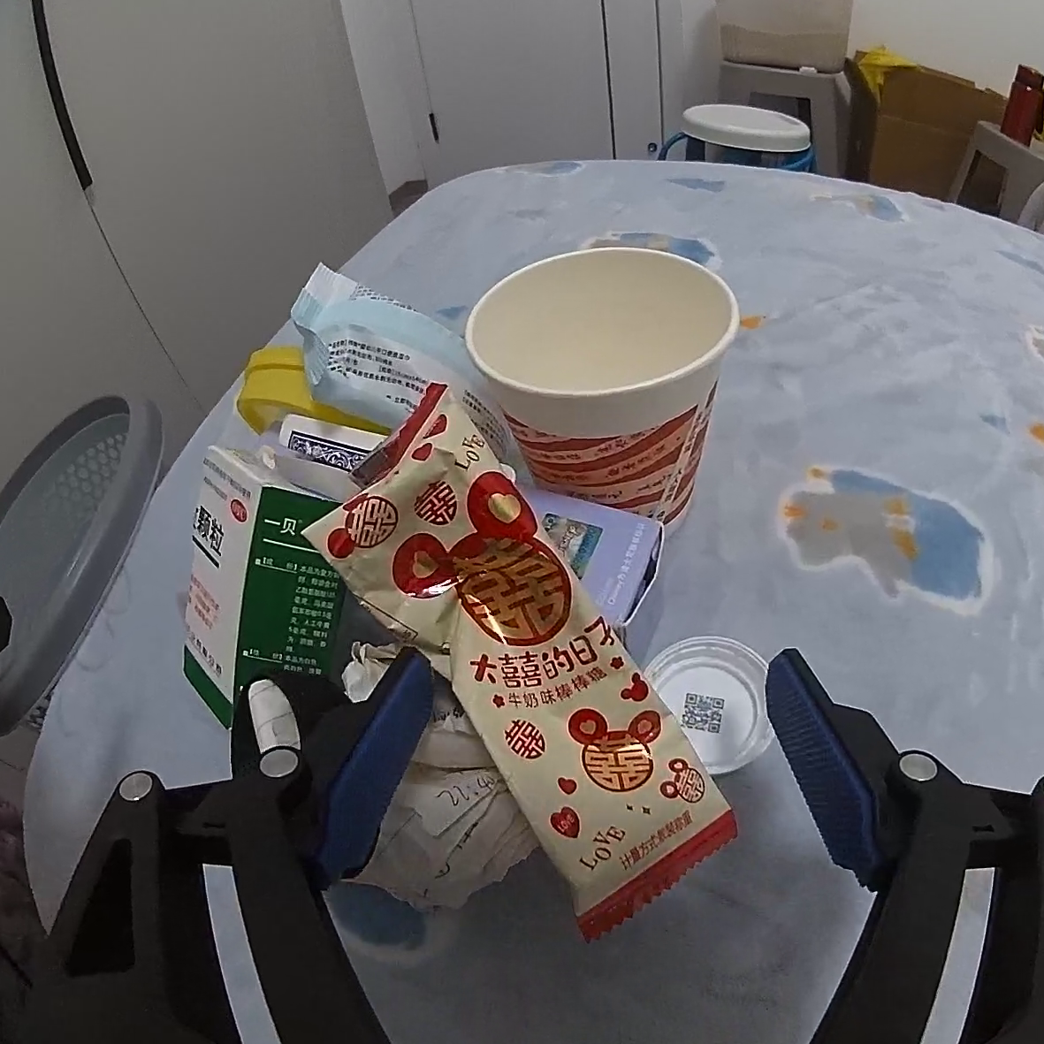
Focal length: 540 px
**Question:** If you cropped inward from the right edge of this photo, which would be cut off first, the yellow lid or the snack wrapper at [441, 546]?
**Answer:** the snack wrapper

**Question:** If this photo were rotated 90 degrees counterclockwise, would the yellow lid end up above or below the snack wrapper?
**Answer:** below

